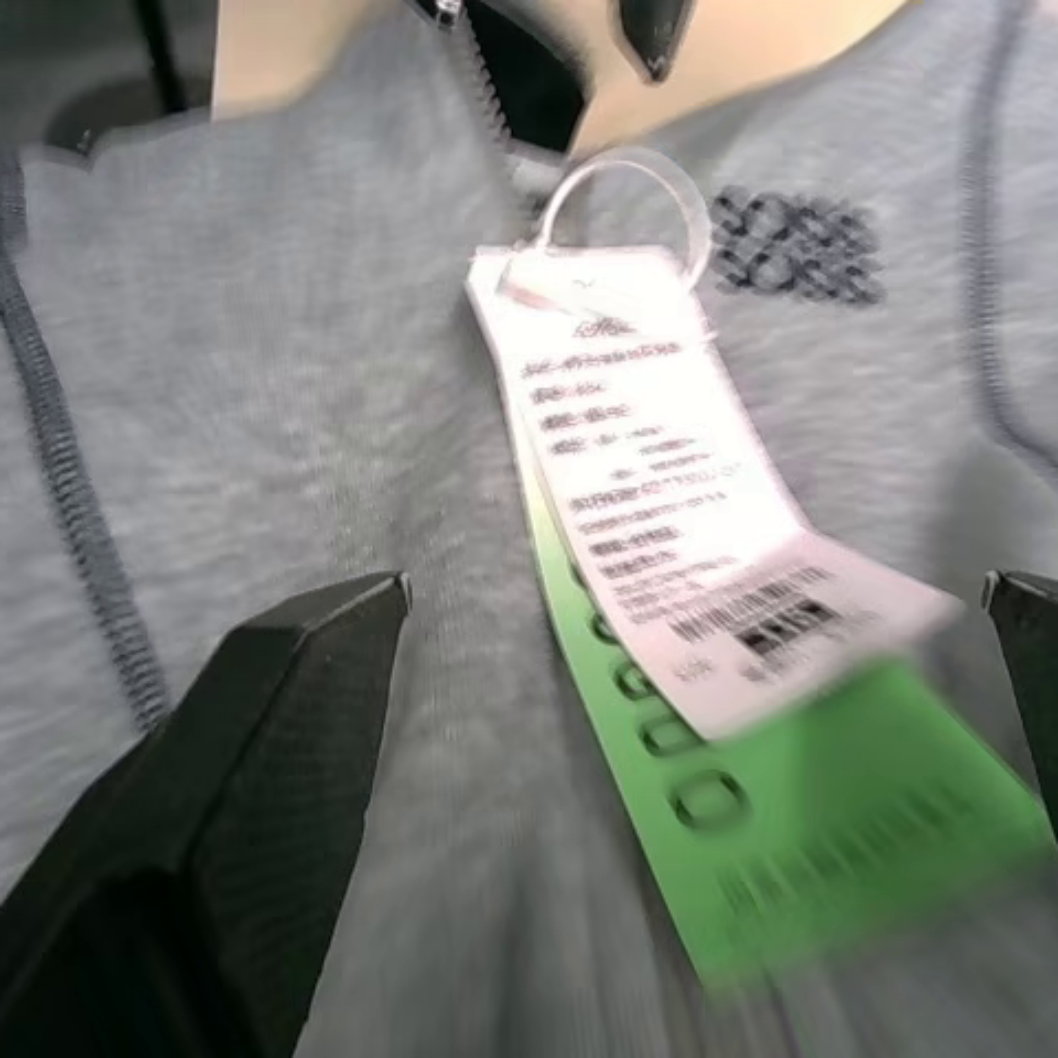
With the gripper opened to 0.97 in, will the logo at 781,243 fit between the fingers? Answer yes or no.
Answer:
no
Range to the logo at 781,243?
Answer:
~7.1 in
